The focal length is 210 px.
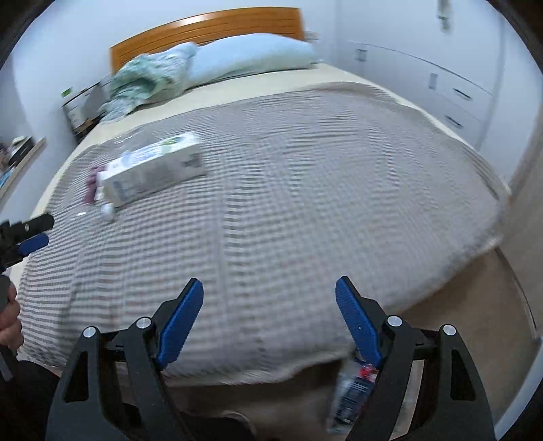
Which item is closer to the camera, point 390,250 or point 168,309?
point 168,309

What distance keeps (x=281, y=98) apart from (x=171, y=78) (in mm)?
629

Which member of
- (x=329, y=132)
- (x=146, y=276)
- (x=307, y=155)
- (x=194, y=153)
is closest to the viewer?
(x=146, y=276)

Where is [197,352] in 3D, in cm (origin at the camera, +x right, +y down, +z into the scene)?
(-8.0, 13.9, 19.1)

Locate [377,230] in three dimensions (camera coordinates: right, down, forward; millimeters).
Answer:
(157, 7, 278)

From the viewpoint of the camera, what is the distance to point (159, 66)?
2.367ft

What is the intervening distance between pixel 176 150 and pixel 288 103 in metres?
0.472

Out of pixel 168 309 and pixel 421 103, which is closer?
pixel 168 309

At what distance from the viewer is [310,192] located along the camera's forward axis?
1.098ft

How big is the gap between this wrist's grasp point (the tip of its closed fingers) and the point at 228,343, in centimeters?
12.2

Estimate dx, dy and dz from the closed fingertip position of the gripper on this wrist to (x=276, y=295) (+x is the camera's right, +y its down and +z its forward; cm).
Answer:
(0.6, 4.2, 9.9)

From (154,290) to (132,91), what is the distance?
111.4cm

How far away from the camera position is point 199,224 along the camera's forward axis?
0.301 metres

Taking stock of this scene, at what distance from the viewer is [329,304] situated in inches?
8.66

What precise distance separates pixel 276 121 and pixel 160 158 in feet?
1.107

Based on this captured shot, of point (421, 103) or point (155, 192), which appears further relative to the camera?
point (421, 103)

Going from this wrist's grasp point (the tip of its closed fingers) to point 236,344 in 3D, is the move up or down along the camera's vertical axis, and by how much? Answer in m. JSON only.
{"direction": "down", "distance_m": 0.091}

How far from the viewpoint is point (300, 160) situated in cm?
39.6

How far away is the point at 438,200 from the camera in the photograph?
0.307 metres

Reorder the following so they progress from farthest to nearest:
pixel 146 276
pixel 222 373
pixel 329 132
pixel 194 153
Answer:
pixel 329 132
pixel 194 153
pixel 146 276
pixel 222 373

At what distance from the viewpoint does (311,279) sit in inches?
9.39

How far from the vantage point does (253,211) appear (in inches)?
12.35

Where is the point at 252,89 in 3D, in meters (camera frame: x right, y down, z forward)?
(-0.080, -0.619, 0.801)

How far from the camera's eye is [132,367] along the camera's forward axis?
0.150ft

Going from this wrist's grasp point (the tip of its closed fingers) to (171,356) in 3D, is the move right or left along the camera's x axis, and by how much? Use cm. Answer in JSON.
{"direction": "left", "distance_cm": 3.9}

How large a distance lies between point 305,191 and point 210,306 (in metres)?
0.227

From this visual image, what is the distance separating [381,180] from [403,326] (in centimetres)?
34.5
